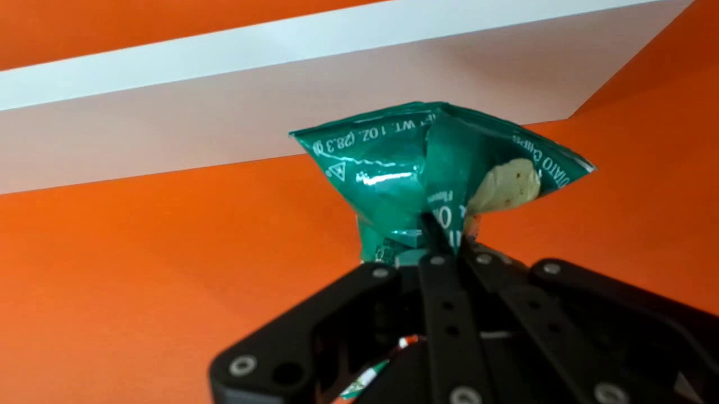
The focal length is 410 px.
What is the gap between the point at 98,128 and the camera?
0.301 m

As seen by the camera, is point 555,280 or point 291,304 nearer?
point 555,280

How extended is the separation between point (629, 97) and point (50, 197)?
0.606 meters

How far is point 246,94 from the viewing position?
269 millimetres

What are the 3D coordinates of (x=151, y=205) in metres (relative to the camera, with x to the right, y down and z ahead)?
(-0.227, 0.002, 0.443)

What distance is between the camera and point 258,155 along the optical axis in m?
0.413

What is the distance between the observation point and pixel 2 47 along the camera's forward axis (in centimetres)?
50.5

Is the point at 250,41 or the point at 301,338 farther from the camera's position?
the point at 250,41

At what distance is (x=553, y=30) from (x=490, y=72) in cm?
5.0

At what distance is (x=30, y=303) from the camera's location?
17.67 inches

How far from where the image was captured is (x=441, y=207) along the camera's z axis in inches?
5.51

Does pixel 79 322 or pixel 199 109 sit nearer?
pixel 199 109

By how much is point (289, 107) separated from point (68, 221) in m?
0.325

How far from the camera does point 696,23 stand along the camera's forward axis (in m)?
0.379

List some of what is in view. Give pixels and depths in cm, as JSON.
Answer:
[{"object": "shelf", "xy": [197, 63], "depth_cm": 23.8}, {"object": "crinkled packet", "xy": [381, 174], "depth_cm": 14.6}]

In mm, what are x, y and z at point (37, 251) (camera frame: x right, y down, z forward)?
(-358, 53, 455)

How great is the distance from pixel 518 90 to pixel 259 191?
10.38 inches

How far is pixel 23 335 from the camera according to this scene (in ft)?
1.462
